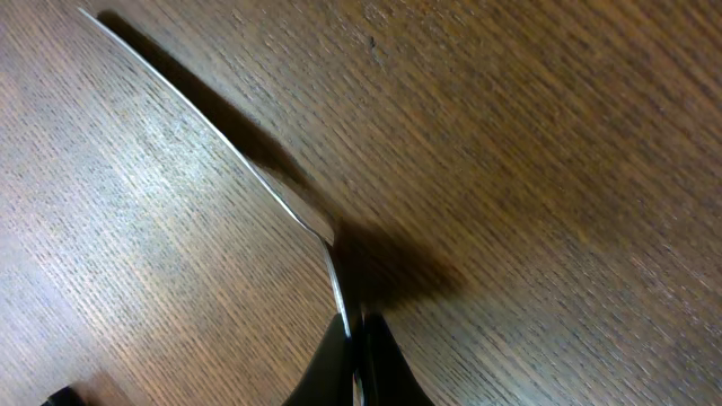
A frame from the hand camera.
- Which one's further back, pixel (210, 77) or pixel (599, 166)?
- pixel (210, 77)
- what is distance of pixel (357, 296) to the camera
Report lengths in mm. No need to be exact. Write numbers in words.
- one hundred five millimetres
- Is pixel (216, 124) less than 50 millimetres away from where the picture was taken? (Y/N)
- N
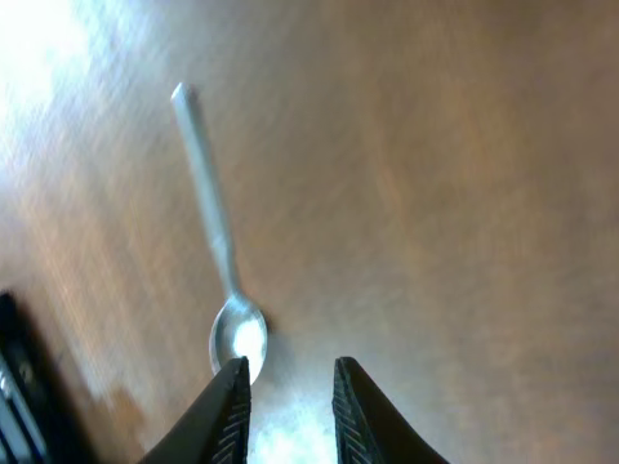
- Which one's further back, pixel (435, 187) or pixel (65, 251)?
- pixel (65, 251)
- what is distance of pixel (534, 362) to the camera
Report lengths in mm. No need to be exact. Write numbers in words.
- one hundred seventy-seven millimetres
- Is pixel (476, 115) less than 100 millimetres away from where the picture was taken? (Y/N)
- N
